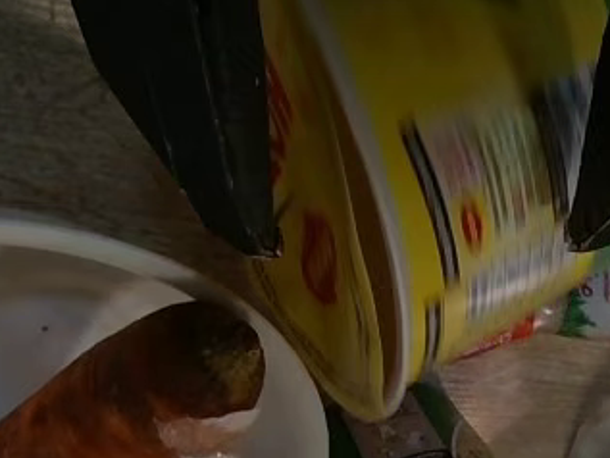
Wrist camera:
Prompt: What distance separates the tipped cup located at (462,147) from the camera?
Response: Somewhere near 11cm.

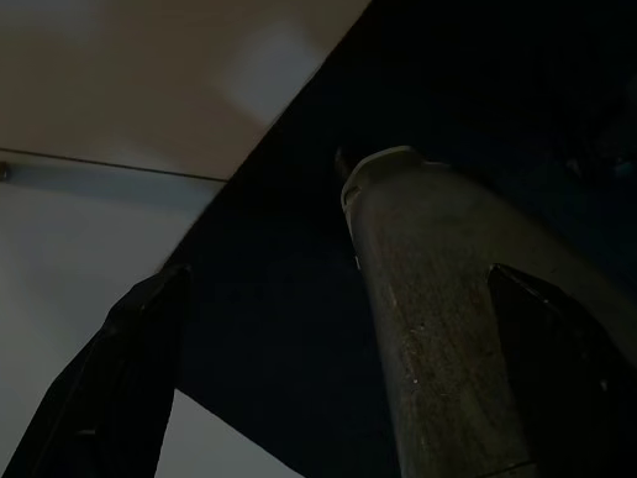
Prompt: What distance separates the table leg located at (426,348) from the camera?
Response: Somewhere near 12cm.

